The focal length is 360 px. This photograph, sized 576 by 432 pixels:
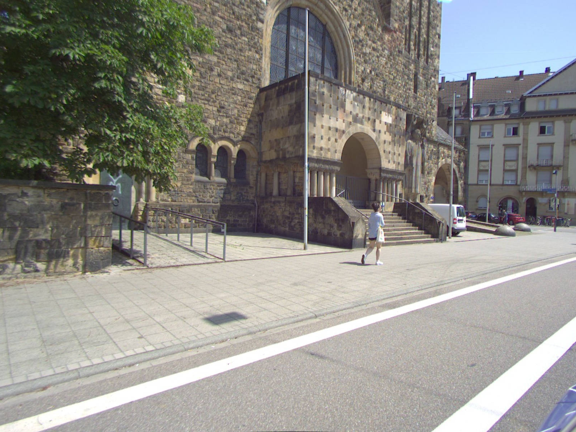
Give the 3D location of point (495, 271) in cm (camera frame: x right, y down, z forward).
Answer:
(550, 141, 939)

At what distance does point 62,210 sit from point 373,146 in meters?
14.5

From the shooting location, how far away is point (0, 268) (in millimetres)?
6306

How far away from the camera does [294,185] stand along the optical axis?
16018mm

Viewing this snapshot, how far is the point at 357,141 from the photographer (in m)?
19.8

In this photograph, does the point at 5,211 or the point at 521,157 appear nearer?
the point at 5,211

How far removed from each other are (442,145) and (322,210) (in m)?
19.8

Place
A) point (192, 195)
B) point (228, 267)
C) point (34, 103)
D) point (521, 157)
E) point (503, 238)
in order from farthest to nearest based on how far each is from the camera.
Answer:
point (521, 157) → point (503, 238) → point (192, 195) → point (228, 267) → point (34, 103)

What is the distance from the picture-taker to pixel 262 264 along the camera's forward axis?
8.93 metres

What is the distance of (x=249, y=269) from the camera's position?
8.16 m

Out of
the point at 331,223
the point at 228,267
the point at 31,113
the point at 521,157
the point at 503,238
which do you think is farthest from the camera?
the point at 521,157

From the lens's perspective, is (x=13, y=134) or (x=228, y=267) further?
(x=228, y=267)

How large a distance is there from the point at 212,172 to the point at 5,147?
33.4 ft

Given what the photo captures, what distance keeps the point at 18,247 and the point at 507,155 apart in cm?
6140

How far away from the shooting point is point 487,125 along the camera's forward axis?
54.8m

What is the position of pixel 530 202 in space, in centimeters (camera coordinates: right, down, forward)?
(3758, -200, 5485)

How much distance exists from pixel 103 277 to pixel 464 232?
21.9m

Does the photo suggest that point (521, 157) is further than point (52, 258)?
Yes

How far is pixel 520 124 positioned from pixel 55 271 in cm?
6231

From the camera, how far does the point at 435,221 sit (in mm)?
17295

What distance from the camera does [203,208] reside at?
51.3ft

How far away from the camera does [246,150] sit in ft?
56.6

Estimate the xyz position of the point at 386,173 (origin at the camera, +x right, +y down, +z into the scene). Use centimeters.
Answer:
(511, -211, 1838)
